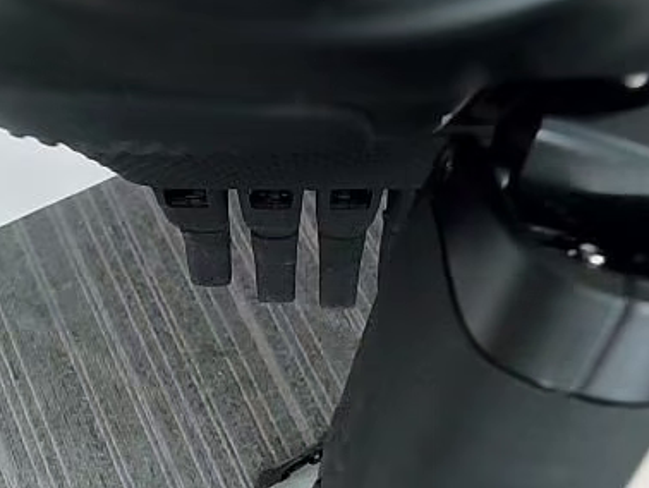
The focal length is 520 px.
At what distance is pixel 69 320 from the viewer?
57.7 cm

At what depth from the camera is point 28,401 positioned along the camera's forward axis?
1.791 ft

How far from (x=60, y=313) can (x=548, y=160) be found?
2.040 ft

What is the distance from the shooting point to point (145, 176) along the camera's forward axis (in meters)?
0.084

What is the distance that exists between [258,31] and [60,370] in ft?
1.980

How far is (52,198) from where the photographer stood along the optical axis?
622 mm

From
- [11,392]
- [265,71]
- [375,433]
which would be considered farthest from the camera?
[11,392]

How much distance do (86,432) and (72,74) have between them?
0.578m

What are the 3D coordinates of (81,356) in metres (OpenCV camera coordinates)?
(-0.270, 0.125, 0.564)

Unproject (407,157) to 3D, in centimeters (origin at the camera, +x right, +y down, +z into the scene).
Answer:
(1.2, -1.2, 7.3)

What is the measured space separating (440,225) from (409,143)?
0.046 feet

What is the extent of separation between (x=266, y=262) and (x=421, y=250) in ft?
0.308

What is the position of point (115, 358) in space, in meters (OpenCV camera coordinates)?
(-0.232, 0.127, 0.564)

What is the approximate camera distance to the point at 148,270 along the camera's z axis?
0.605 m

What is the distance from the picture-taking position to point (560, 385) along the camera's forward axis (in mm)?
56

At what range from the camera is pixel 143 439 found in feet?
1.760

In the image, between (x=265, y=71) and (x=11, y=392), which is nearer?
(x=265, y=71)

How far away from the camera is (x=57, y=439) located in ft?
1.752

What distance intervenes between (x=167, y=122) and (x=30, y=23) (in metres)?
0.016

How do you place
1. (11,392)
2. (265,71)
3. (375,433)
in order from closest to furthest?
1. (265,71)
2. (375,433)
3. (11,392)

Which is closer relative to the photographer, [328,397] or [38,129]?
[38,129]

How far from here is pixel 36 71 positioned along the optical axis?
52 mm
